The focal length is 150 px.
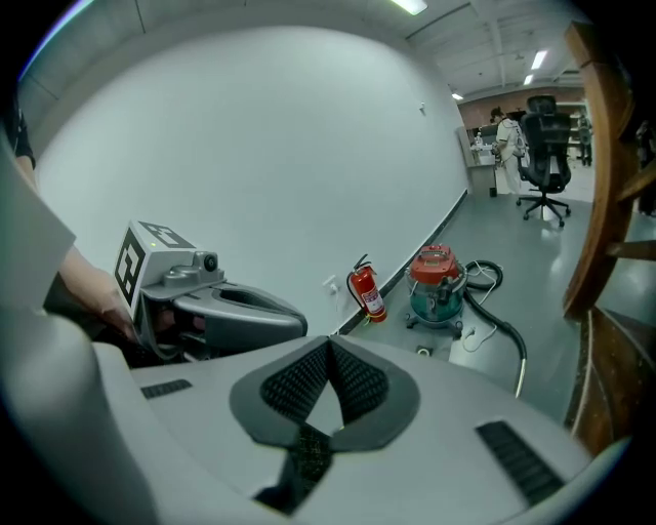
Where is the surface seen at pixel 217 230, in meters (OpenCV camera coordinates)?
(-0.484, -0.133, 0.586)

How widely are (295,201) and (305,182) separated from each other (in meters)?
0.117

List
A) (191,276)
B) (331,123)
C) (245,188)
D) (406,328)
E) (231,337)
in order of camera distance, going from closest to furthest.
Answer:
(231,337) < (191,276) < (245,188) < (331,123) < (406,328)

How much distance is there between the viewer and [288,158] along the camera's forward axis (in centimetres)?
66.1

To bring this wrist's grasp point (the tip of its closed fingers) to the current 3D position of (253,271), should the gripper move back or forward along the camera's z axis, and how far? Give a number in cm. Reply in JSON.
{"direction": "forward", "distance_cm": 58.4}

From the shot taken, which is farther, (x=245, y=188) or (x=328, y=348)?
(x=245, y=188)

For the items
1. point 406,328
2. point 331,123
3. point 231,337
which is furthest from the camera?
point 406,328

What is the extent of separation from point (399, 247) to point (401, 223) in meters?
0.192

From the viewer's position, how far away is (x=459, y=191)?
5.403 feet

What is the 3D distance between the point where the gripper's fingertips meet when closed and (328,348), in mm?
14

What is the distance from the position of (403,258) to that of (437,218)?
2.305ft

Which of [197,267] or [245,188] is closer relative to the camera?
[197,267]

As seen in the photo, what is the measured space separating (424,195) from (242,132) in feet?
4.767

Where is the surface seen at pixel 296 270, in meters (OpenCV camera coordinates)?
(-0.162, 0.051, 0.790)

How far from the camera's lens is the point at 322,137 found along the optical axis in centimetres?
71.0

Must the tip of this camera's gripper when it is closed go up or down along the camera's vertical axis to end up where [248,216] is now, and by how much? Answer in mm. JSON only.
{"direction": "up", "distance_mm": 250}

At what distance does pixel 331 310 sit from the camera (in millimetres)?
940

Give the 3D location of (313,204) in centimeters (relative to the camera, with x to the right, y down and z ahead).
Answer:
(-7.6, -28.9, 76.5)

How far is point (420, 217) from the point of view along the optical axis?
122.8cm

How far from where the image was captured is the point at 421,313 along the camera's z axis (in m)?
0.751

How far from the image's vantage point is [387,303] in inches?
42.82

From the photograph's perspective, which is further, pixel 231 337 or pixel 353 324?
pixel 353 324

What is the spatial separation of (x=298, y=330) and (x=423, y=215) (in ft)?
5.012

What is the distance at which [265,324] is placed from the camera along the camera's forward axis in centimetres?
8.8

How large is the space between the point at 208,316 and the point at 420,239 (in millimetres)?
1532

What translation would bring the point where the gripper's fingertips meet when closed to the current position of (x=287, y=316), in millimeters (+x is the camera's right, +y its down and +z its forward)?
(-20, -15, -7)

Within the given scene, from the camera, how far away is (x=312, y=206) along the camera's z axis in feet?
2.509
